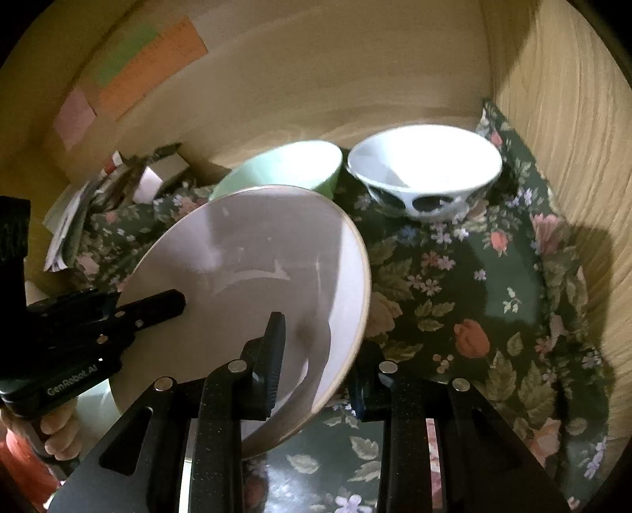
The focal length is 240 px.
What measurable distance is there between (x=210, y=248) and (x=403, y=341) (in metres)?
0.146

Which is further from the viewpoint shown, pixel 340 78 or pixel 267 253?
pixel 340 78

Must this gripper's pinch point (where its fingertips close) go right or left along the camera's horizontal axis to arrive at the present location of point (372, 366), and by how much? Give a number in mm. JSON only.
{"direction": "right", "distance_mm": 21}

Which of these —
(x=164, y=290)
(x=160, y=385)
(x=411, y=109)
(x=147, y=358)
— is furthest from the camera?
(x=411, y=109)

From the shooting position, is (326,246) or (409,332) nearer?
(326,246)

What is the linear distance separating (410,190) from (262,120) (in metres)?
0.212

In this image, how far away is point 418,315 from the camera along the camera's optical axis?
151 millimetres

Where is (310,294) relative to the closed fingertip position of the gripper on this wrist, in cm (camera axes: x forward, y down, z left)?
(0.6, -1.9, 0.1)

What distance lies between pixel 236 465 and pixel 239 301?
0.123m

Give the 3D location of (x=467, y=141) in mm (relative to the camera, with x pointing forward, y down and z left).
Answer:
(188, -123, -160)

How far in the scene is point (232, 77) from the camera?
21.8cm

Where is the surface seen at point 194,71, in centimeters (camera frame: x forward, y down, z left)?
(20.7, -23.5, 14.2)

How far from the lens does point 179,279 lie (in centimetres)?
15.9

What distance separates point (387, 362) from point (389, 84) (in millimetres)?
276

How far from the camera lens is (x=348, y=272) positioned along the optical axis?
0.104 metres

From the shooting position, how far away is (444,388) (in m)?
0.065

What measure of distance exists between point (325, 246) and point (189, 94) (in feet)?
0.940

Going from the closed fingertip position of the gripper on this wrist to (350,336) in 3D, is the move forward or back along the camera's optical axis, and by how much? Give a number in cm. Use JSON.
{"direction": "back", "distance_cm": 4.9}

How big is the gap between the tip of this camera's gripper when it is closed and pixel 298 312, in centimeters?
1.3

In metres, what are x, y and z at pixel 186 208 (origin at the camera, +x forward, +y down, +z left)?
(0.288, -0.070, 0.162)

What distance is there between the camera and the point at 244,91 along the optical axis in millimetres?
234

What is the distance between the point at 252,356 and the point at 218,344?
2.85 inches

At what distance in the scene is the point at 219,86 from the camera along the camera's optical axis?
0.228 m

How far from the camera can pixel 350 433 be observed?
11.2 centimetres

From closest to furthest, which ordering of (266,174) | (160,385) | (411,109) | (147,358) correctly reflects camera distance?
(160,385)
(147,358)
(411,109)
(266,174)

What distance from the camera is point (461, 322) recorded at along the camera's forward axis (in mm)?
135

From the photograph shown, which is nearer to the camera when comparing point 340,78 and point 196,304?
point 196,304
